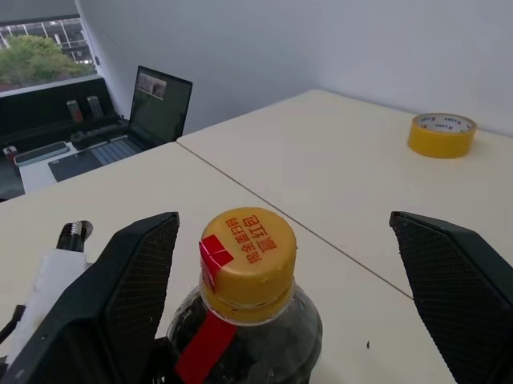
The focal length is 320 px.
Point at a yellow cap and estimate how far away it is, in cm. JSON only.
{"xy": [248, 243], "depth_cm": 9.1}
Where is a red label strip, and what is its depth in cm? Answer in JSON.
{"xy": [216, 256], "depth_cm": 8.8}
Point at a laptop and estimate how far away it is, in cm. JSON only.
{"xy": [161, 99], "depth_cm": 81.9}
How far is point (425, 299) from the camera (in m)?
0.084
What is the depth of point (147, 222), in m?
0.088
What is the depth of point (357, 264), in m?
0.307
